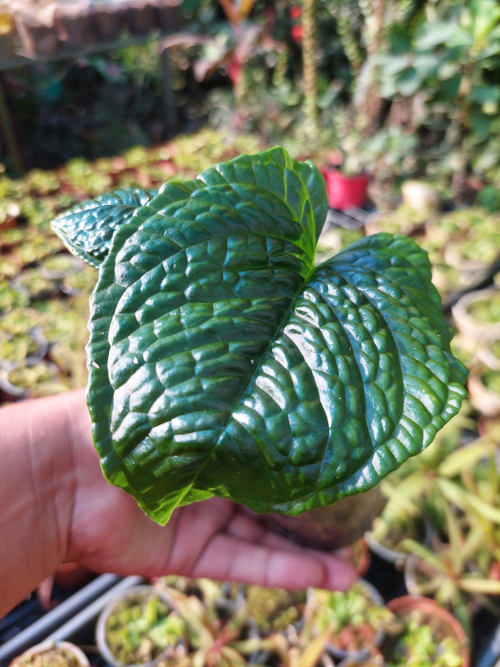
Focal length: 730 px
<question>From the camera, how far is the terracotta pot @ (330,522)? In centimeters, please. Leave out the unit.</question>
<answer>43.6</answer>
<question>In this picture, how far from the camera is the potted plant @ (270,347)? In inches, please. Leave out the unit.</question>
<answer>13.1</answer>
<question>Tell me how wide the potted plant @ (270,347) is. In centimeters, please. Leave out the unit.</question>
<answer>17.7</answer>
